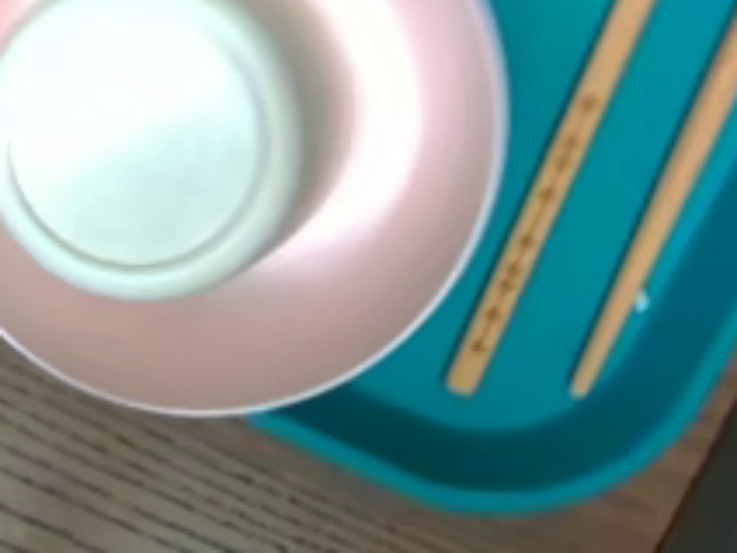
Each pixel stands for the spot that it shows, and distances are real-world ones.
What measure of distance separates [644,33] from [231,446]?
0.446 feet

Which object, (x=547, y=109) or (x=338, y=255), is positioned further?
(x=547, y=109)

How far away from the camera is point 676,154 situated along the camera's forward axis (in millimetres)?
274

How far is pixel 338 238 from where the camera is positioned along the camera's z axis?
0.233 m

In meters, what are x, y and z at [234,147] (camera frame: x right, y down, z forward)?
(-0.022, -0.021, 0.185)

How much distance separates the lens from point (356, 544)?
0.970 feet

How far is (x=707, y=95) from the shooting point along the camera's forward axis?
0.890 ft

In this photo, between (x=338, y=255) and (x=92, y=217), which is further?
(x=338, y=255)

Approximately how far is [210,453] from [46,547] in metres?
0.053

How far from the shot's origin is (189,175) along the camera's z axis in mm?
185

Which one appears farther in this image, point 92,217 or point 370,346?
point 370,346

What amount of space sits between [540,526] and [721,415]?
0.048 meters

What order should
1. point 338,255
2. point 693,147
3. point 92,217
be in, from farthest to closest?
point 693,147, point 338,255, point 92,217

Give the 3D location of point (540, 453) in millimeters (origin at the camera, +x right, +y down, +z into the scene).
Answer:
(37, 41, 283)

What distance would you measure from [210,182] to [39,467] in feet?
0.449

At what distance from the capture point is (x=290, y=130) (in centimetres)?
18.7

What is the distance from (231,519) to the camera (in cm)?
29.4

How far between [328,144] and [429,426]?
95 mm

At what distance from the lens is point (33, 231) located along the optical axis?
7.35 inches

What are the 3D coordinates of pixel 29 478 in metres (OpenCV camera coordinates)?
(-0.089, 0.054, 0.290)

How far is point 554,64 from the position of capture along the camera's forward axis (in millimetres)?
271

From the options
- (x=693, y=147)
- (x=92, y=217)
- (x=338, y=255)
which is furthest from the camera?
(x=693, y=147)

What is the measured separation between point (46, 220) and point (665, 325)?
151 millimetres
